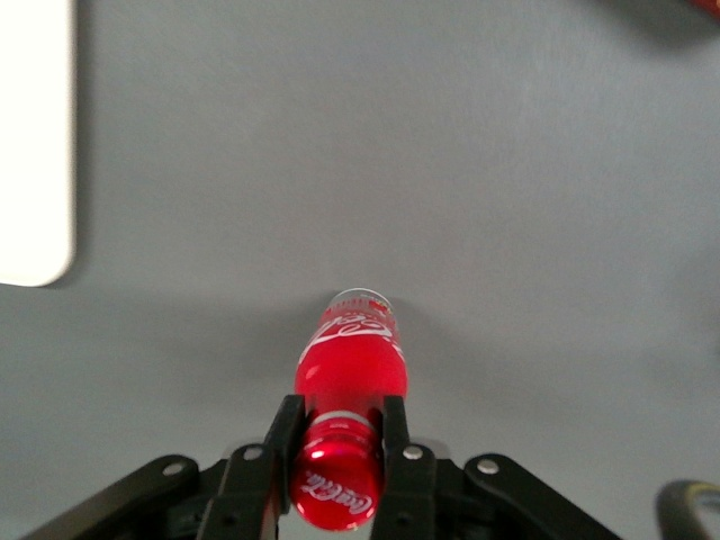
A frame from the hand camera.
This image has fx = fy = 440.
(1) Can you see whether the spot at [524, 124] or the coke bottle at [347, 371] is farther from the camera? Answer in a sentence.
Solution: The more distant is the spot at [524, 124].
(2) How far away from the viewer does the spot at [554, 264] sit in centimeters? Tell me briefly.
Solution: 33.7 cm or so.
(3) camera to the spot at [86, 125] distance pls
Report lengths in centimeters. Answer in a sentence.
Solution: It's 31.9 cm away.
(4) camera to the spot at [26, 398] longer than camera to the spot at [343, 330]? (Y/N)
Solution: Y.
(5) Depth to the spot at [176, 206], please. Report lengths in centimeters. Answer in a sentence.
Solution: Its depth is about 33.0 cm.
